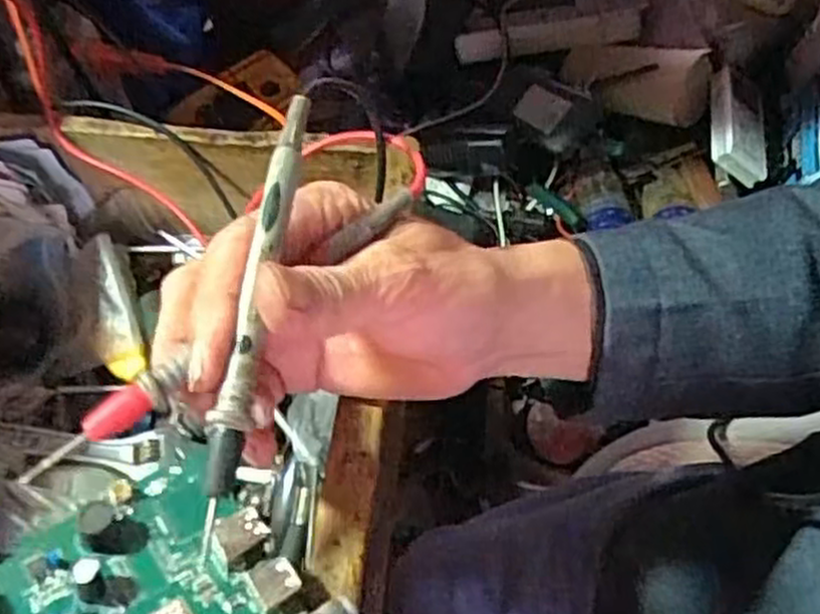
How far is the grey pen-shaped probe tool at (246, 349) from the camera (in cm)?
23.9
